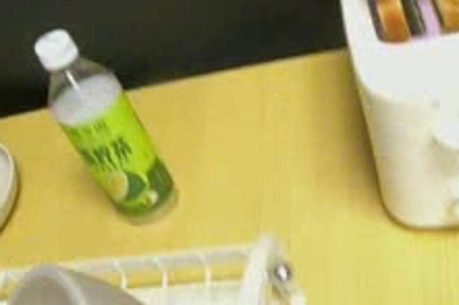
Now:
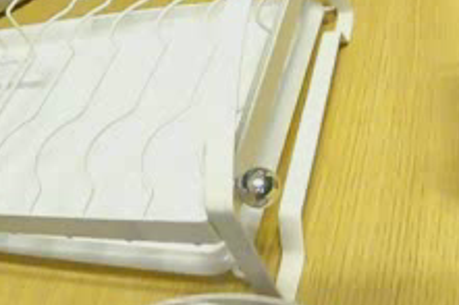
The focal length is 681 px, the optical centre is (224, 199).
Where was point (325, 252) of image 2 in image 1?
out of view
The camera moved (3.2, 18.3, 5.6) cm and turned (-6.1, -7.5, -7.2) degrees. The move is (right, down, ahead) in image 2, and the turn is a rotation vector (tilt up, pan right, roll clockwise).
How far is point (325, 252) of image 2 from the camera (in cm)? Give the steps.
Match in image 1: out of view, so can't triangulate
Estimated depth ≈ 31.6 cm
